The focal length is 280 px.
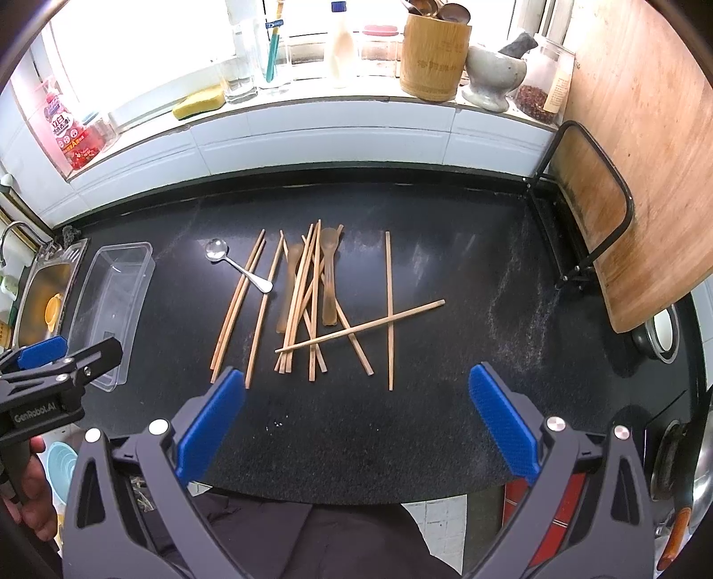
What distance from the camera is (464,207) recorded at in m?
0.47

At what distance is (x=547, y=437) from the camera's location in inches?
2.42

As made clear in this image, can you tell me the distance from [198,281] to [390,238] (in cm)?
32.9

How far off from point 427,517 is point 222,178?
129.0cm

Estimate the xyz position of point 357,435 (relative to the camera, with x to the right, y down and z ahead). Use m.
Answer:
(-0.001, 0.181, 0.311)

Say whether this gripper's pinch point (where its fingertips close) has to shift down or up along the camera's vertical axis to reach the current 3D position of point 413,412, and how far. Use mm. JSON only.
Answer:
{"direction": "down", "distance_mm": 119}

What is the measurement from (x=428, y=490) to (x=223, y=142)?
63.4 cm

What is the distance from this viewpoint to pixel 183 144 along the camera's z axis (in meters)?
0.38

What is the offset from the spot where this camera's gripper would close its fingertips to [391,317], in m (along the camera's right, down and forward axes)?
(0.043, -0.003, 0.239)

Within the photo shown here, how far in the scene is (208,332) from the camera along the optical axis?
0.37 metres

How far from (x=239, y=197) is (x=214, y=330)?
0.884ft

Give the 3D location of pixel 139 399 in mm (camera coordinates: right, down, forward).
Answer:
(-359, 176, 314)

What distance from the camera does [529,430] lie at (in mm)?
67

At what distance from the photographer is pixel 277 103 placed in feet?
1.12

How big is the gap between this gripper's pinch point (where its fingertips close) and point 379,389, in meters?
0.23

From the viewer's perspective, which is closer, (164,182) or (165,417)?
(165,417)

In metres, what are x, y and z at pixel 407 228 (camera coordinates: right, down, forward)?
(0.082, -0.107, 0.443)

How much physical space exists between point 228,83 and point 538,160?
59.6cm

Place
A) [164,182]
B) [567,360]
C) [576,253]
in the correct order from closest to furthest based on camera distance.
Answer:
[567,360]
[576,253]
[164,182]

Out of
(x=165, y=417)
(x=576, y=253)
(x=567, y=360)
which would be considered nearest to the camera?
(x=165, y=417)

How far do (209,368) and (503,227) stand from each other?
552 millimetres

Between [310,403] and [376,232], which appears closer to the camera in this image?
[310,403]

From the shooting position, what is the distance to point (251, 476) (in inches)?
11.11

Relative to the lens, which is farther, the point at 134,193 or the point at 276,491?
the point at 134,193

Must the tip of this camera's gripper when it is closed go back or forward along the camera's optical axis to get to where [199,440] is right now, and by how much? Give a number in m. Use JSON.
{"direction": "back", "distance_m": 0.059}

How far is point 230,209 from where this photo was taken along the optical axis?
18.42 inches

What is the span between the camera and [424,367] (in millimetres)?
348
